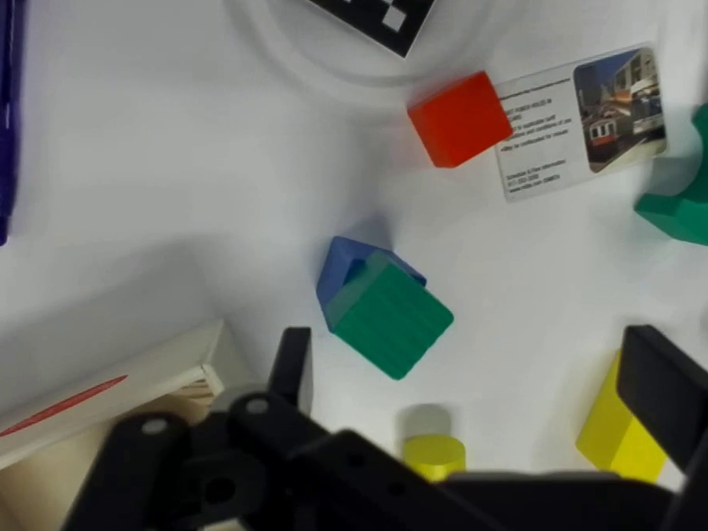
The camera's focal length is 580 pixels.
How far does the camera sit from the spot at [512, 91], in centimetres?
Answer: 26.2 centimetres.
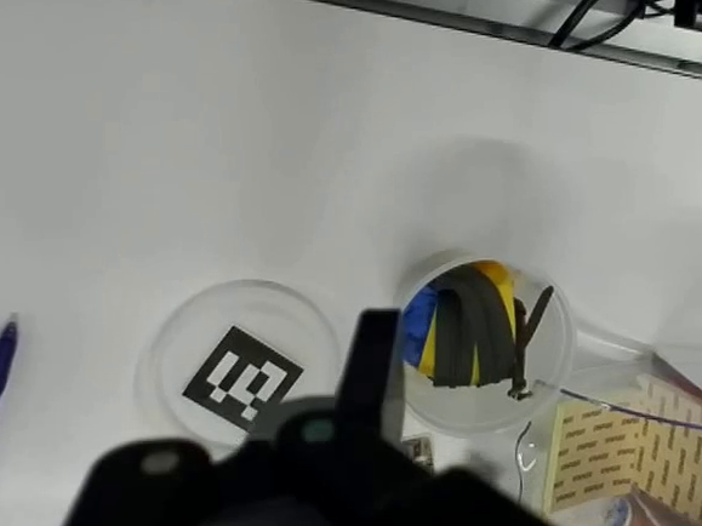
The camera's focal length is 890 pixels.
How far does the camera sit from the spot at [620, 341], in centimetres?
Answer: 61.7 centimetres.
